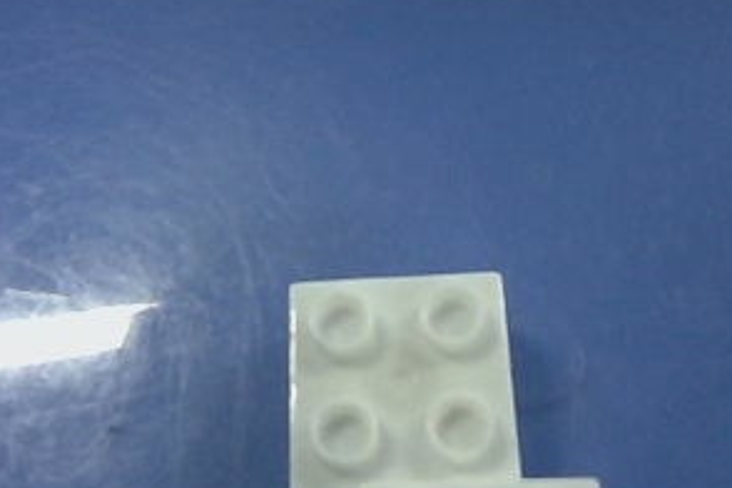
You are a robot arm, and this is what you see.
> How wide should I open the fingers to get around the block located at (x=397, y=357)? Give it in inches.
roughly 1.2in
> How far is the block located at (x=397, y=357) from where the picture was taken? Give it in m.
roughly 0.162m
